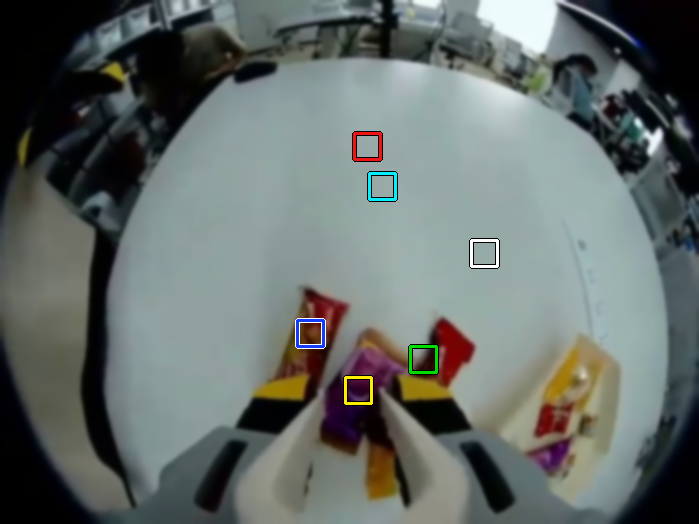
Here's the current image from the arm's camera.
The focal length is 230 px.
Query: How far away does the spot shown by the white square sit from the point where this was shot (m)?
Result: Roughly 0.177 m
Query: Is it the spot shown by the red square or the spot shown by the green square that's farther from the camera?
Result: The spot shown by the red square
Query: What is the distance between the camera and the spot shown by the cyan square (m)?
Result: Roughly 0.201 m
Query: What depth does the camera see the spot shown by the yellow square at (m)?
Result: Roughly 0.123 m
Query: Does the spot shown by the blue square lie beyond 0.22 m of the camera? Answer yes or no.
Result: No
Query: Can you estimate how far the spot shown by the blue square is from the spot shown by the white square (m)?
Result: Roughly 0.154 m
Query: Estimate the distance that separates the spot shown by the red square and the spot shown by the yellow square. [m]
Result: Roughly 0.226 m
